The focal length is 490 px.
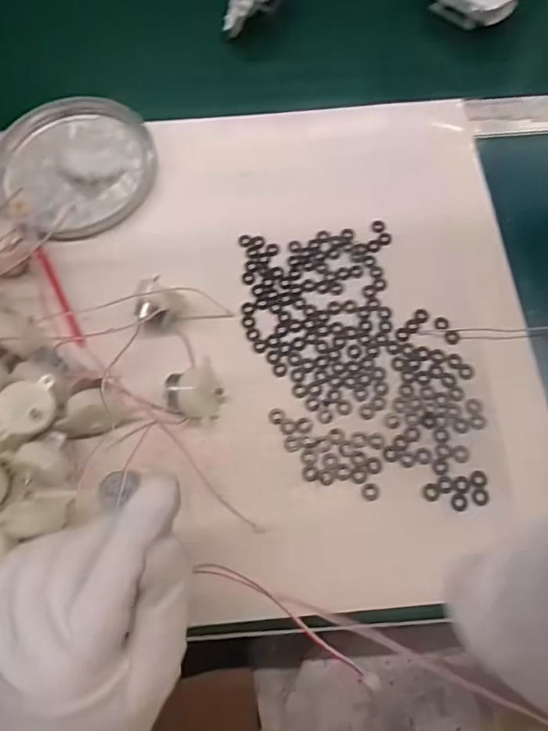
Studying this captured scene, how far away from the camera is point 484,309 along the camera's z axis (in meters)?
0.342

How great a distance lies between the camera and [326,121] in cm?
40.3

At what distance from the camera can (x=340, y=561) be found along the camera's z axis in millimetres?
289

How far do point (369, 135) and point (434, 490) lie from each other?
0.920ft

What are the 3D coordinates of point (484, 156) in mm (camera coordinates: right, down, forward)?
(187, -186, 423)

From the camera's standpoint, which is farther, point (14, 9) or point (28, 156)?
point (14, 9)

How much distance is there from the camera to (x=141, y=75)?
873 millimetres

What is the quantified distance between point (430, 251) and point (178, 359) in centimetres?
20.1

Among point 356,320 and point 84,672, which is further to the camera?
point 356,320

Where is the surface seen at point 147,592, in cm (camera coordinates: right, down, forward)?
(-5.4, 9.7, 21.7)

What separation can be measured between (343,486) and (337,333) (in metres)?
0.105

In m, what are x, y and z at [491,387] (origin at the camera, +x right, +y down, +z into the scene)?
(0.146, 0.014, 0.324)

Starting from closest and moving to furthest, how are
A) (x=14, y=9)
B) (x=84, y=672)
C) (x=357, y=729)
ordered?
1. (x=84, y=672)
2. (x=357, y=729)
3. (x=14, y=9)

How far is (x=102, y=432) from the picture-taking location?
1.067 ft

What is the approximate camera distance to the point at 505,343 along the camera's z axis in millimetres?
332

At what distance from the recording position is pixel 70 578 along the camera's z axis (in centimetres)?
21.8

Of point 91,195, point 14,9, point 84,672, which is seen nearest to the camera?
point 84,672

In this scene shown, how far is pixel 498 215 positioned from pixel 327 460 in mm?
230

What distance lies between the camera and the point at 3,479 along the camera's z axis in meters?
0.307

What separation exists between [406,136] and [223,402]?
0.261m

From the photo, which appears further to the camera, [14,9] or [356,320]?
[14,9]

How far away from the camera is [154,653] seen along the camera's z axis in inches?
8.60

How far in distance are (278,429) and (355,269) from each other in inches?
5.20
